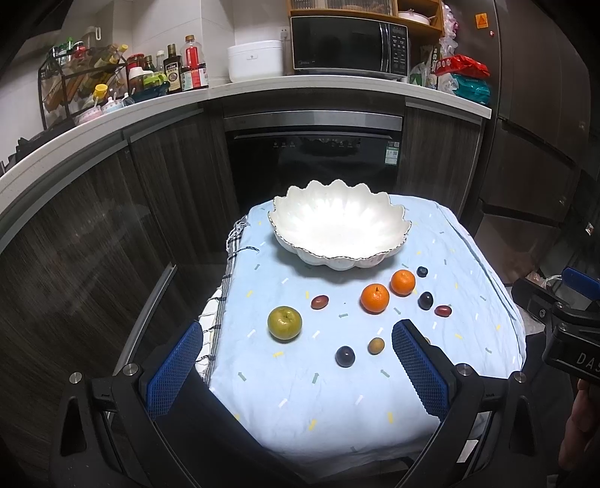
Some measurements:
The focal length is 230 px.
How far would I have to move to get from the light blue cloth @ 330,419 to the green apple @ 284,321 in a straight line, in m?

0.144 m

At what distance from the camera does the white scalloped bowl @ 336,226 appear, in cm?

50.8 cm

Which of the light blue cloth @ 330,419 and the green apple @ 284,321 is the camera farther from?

The green apple

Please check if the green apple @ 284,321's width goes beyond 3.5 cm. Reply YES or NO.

YES

